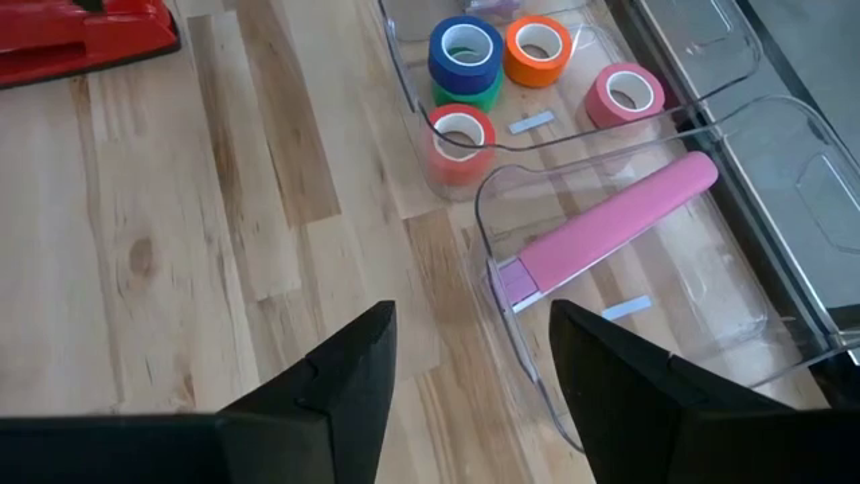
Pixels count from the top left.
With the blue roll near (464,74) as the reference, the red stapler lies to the left in the picture.
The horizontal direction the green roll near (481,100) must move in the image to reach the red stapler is left.
